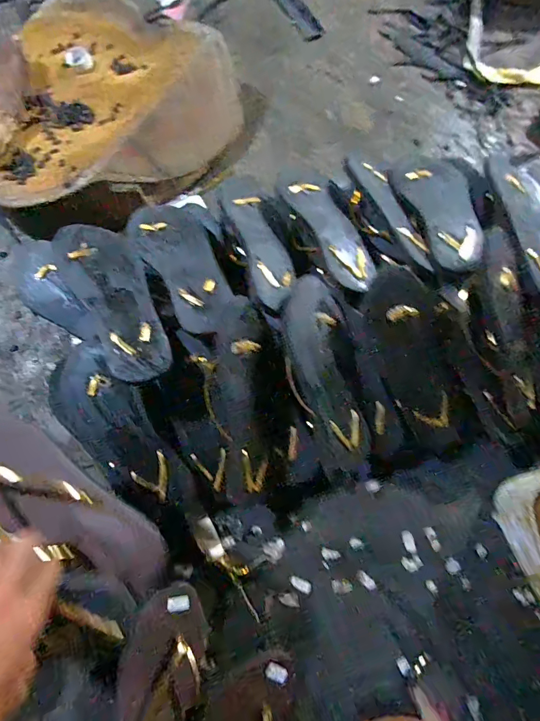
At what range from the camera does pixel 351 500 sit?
0.533 metres

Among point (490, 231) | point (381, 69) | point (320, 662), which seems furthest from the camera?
point (381, 69)

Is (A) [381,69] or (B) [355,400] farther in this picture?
(A) [381,69]

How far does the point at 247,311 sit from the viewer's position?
1.619 ft

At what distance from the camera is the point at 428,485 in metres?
0.534

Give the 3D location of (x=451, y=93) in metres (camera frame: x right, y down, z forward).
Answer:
(0.354, -0.520, 0.783)

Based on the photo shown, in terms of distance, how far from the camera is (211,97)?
0.685 meters

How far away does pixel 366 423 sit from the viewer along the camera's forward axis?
51.6 centimetres

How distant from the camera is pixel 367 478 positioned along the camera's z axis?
538mm

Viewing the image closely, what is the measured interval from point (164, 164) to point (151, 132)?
49mm

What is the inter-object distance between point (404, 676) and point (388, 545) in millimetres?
139

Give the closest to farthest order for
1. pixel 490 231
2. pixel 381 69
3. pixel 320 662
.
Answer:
pixel 320 662 → pixel 490 231 → pixel 381 69

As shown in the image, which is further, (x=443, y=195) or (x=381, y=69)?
(x=381, y=69)

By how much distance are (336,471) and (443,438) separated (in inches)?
5.85

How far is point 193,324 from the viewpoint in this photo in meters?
0.499

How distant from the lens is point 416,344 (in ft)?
1.743

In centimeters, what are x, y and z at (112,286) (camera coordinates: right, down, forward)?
(-19.7, -9.2, 50.1)

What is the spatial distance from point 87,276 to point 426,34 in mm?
858

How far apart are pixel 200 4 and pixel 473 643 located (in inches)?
47.35

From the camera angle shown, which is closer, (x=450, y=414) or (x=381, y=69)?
(x=450, y=414)

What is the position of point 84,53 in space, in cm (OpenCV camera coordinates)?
(-33.7, -55.5, 72.9)

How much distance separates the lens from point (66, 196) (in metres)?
0.609

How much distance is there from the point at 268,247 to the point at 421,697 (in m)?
0.566
